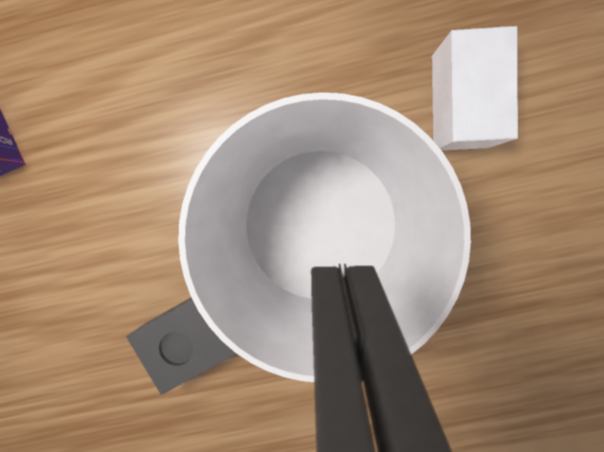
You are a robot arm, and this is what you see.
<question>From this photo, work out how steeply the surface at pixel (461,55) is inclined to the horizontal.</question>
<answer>Around 0 degrees</answer>
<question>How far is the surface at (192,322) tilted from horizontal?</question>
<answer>Around 0 degrees</answer>
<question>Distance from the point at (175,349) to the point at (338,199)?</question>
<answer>Around 172 mm</answer>
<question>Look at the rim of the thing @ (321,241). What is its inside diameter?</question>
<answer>Around 130 mm</answer>
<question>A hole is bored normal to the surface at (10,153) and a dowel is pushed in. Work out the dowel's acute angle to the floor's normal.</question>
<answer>Around 90 degrees</answer>
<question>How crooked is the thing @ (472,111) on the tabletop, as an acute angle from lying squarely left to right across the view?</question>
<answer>Around 88 degrees</answer>
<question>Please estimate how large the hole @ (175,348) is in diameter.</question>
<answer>Around 27 mm</answer>
